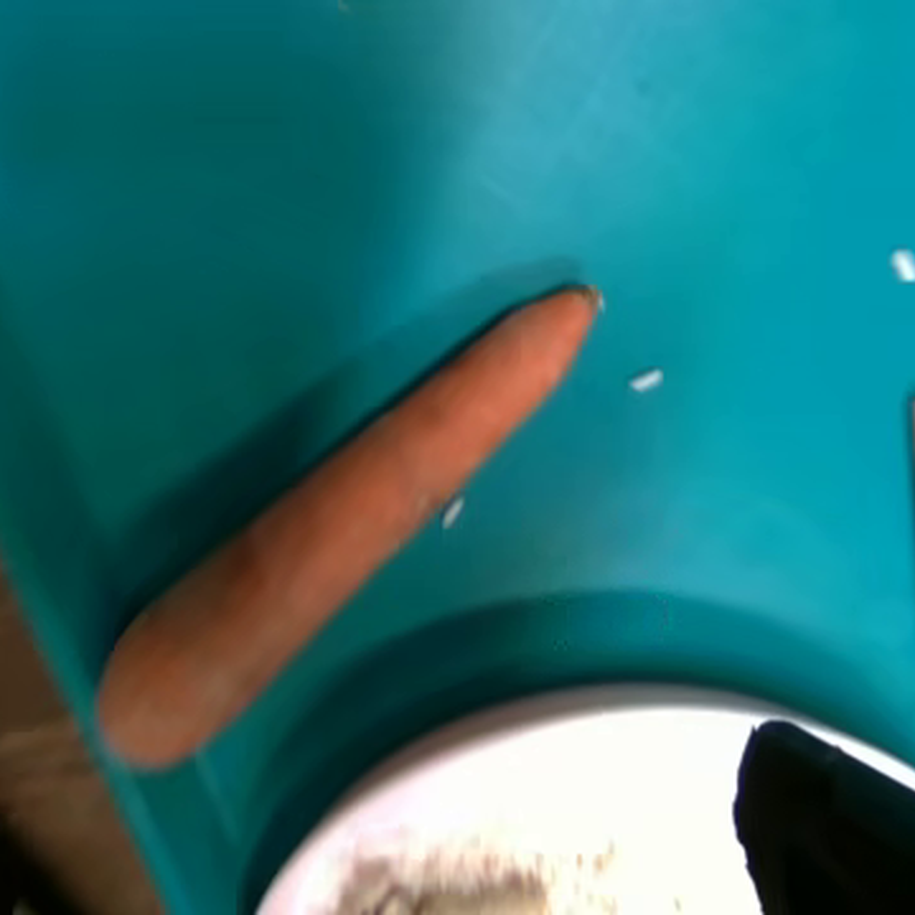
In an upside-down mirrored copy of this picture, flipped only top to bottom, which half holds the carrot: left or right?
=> left
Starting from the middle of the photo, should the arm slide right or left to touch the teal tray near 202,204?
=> left
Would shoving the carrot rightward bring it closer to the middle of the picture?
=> yes
